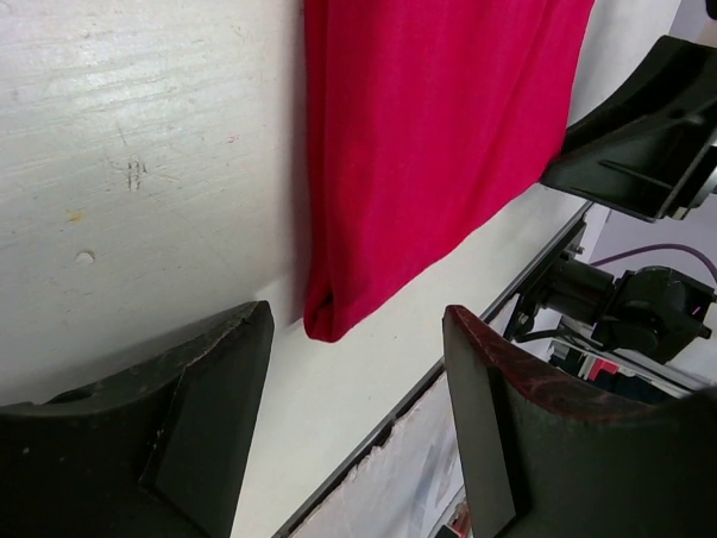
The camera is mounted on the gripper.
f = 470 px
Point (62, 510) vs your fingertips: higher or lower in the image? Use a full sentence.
In the image, point (62, 510) appears lower than the fingertips.
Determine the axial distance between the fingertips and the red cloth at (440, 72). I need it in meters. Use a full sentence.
Only counting the approach direction, the red cloth at (440, 72) is forward of the fingertip plane by 0.07 m.
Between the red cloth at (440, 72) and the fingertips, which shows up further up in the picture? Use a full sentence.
The red cloth at (440, 72) is further up in the picture.
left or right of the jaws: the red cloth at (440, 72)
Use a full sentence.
Aligning the TCP with the red cloth at (440, 72) requires a shift to the right.
